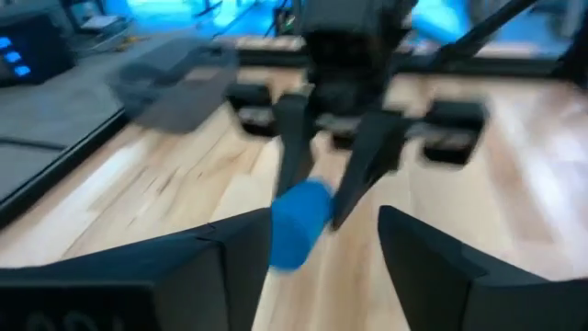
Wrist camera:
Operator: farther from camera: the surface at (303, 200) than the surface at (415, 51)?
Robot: no
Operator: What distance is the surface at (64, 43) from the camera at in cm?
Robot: 286.1
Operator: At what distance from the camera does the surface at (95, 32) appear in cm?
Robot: 350.7
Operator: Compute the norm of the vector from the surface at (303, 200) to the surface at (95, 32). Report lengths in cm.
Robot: 443.9
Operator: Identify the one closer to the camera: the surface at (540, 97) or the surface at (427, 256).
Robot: surface at (427, 256)
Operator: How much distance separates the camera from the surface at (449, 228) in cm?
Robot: 30.9
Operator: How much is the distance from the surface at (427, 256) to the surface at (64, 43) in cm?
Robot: 381.3
